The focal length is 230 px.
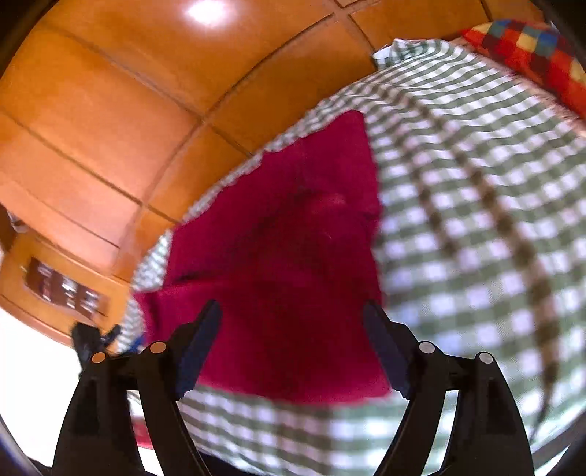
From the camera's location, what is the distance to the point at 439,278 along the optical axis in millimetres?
142

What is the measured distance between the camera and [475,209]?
0.459 ft

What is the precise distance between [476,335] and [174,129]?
65.2 cm

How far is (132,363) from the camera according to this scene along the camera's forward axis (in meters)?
0.060

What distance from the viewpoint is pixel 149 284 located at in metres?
0.665

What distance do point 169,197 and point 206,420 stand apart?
0.645 meters

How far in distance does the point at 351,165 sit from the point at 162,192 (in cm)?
63.1

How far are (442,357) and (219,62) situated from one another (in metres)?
0.545

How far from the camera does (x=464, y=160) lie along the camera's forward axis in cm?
16.0

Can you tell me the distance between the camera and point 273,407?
0.175 meters

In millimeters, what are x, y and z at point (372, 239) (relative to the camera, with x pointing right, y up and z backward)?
(73, 5, -200)

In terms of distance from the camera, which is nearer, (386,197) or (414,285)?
(414,285)

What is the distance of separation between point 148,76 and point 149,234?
0.627m

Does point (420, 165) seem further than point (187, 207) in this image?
No

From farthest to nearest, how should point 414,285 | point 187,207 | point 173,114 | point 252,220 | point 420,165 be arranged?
1. point 187,207
2. point 173,114
3. point 252,220
4. point 420,165
5. point 414,285

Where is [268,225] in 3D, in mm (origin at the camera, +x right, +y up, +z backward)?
(-29, 23, -264)

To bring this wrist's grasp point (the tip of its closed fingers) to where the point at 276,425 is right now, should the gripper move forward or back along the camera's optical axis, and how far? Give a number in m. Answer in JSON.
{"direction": "forward", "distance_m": 0.033}

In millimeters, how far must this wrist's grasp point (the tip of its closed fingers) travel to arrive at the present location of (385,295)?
81

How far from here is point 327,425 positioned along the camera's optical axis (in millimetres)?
136

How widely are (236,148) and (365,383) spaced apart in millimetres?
561

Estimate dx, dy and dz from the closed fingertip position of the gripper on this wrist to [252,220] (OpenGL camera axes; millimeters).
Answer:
(-53, 67, -156)

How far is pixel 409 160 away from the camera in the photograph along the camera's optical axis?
0.205 meters

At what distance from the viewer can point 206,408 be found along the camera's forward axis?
0.229 metres

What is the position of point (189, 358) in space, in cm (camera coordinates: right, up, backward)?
(-3.9, -4.3, -7.1)

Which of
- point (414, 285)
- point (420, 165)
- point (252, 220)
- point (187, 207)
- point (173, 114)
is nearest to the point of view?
point (414, 285)

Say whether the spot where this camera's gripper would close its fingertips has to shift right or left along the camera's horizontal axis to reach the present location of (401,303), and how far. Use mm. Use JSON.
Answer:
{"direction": "right", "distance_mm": 81}

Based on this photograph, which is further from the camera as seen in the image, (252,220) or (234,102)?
(234,102)
